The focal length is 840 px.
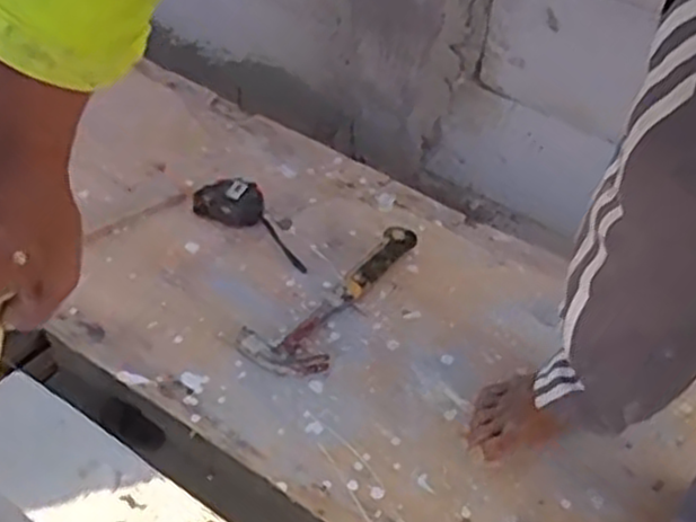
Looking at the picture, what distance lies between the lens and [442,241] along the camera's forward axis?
1164mm

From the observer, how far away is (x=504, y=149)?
4.262 feet

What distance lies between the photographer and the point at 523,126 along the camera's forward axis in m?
1.25

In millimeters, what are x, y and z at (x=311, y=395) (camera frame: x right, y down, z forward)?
(-40, 152, 950)

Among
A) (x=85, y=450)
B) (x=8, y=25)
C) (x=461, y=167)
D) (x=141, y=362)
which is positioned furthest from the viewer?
(x=461, y=167)

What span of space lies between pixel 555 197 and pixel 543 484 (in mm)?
524

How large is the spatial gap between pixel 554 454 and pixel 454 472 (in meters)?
0.12

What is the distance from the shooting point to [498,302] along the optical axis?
1.07 meters

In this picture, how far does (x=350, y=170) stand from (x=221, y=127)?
21.4 centimetres

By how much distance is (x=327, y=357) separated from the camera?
980 millimetres

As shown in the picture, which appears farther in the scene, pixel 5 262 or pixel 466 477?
pixel 466 477

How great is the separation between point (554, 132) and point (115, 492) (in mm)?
856

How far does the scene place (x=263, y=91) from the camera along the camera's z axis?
4.830 feet

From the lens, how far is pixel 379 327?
1.03 m

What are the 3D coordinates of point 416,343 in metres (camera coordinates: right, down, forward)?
(0.084, 0.100, 1.017)

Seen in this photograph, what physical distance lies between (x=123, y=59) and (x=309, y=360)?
0.60 meters

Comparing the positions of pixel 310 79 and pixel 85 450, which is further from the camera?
pixel 310 79

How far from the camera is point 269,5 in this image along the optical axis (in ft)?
4.49

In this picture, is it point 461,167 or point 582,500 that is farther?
point 461,167

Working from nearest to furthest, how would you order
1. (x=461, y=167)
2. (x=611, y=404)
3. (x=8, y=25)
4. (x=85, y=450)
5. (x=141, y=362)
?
(x=8, y=25), (x=85, y=450), (x=611, y=404), (x=141, y=362), (x=461, y=167)

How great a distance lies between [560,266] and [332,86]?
0.54 m

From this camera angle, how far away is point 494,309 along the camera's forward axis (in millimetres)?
1062

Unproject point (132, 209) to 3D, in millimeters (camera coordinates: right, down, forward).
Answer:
(-292, -70, 1154)
